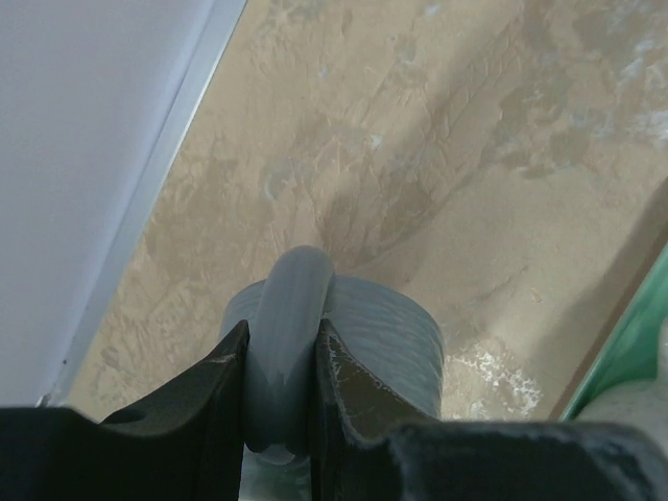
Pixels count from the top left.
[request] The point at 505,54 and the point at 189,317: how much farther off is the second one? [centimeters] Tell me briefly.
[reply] About 11.5 centimetres further away.
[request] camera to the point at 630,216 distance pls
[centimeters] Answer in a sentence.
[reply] The camera is 23.4 centimetres from the point at 630,216.
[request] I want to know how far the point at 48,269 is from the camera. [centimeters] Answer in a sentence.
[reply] I'd estimate 34.9 centimetres.
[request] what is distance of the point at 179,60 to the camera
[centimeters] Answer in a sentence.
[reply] That's 31.6 centimetres.
